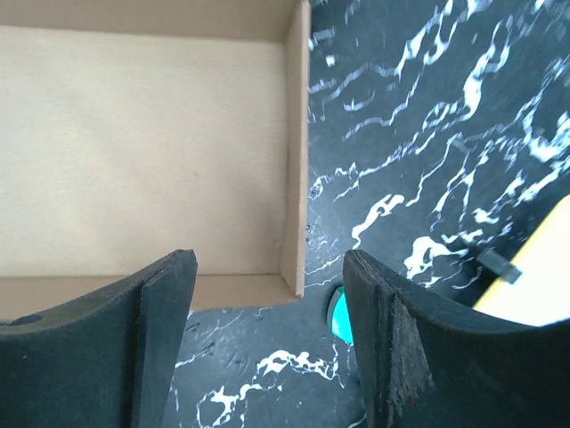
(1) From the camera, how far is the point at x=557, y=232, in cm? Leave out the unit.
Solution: 26.7
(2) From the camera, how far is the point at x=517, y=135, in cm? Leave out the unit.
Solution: 29.4
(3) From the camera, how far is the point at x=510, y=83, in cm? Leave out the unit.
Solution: 29.0
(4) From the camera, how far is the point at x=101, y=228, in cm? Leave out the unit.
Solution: 25.7
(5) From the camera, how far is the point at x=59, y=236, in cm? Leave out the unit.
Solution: 25.4
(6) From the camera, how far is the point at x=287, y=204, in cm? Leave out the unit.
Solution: 27.2
